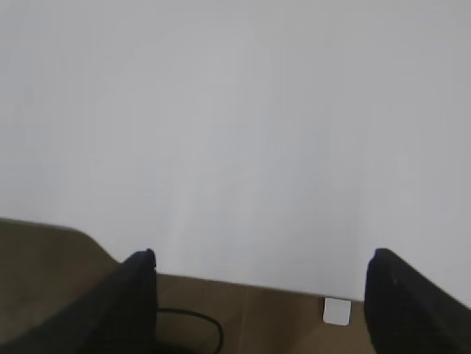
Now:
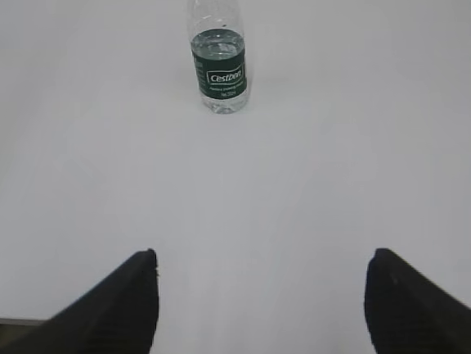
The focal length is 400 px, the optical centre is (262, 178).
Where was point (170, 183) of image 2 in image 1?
[168, 70]
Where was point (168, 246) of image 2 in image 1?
[165, 150]
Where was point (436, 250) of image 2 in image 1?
[467, 186]
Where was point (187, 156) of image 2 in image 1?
[190, 37]
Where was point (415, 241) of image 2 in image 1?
[446, 173]
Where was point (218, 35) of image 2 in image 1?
out of view
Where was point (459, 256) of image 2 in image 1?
out of view
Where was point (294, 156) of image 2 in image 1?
[321, 52]
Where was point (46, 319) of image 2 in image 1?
[28, 219]
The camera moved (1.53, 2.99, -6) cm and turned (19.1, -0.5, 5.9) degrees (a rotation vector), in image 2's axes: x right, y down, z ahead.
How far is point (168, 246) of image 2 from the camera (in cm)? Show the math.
Same point in image 1: (165, 150)
Lens distortion: small
With the camera's turn undone = (165, 150) rotated by (-19.1, 0.5, -5.9) degrees = (170, 296)
Disparity in y = 296 - 246 = 50 px
Pixels from centre = 296 - 178 = 118 px
Depth = (focal length * move down - pixels from centre * move ahead) / disparity = (400 * 2.99 - 118 * (-6)) / 50 = (1196 - (-708)) / 50 = 1904 / 50 = 38.1 cm
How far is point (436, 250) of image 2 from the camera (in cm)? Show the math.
Same point in image 1: (467, 186)
Lens distortion: small
With the camera's turn undone = (467, 186) rotated by (-19.1, 0.5, -5.9) degrees = (490, 302)
Disparity in x = 490 - 436 = 54 px
Pixels from centre = 490 - 262 = 228 px
Depth = (focal length * move right - pixels from centre * move ahead) / disparity = (400 * 1.53 - 228 * (-6)) / 54 = (612 - (-1368)) / 54 = 1980 / 54 = 36.7 cm
